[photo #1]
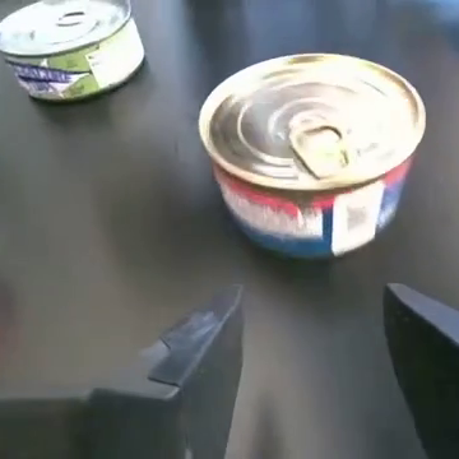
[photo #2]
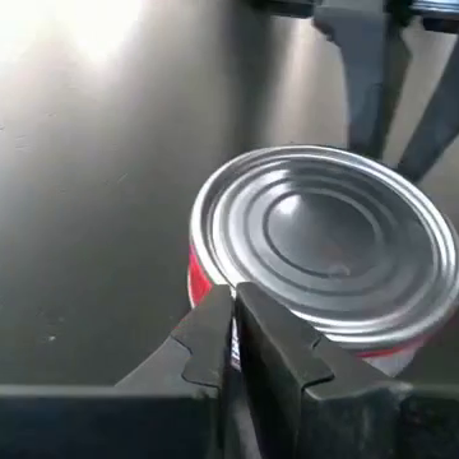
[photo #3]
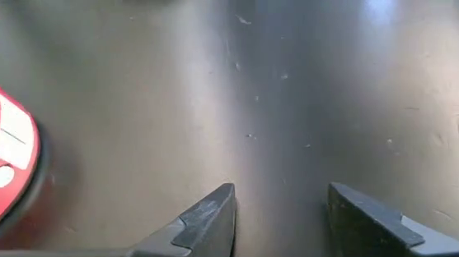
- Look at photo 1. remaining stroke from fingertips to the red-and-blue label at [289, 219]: 4.6 centimetres.
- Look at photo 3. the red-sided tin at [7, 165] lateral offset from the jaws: 10.7 centimetres left.
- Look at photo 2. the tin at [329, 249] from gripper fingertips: 3.3 centimetres.
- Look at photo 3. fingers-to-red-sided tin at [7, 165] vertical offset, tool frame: 1.4 centimetres up.
